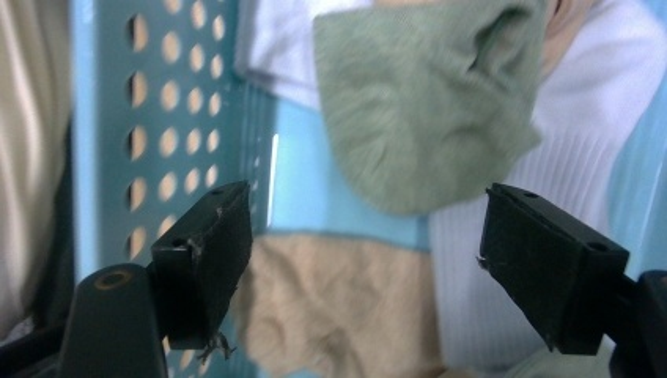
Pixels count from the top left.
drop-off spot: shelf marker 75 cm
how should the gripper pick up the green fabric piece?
pinch a fold and lift gently
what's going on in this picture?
a black two-fingered gripper is hovering over a blue plastic basket with green, tan and white fabric items in it.
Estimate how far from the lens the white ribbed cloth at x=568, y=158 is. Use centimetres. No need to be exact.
13 cm
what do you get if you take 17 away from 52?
52 minus 17 is 35.
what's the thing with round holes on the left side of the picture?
the side of a blue plastic basket
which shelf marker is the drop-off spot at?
75 cm
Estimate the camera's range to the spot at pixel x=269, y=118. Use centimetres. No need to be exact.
16 cm
